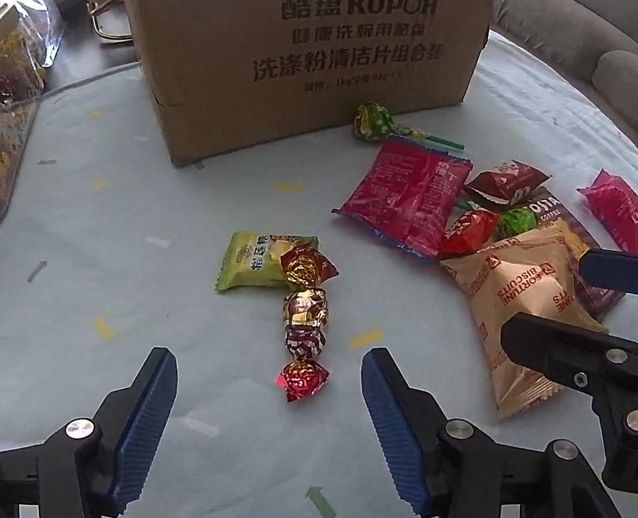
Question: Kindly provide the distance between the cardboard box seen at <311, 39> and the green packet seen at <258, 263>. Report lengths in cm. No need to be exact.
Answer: 12 cm

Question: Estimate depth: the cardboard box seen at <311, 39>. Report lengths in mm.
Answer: 180 mm

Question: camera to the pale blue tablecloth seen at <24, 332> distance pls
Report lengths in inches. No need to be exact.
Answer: 6 in

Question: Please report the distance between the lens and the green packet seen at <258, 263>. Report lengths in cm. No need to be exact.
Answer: 16 cm

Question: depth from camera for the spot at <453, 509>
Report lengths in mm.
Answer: 57 mm

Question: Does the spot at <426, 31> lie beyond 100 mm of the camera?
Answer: yes

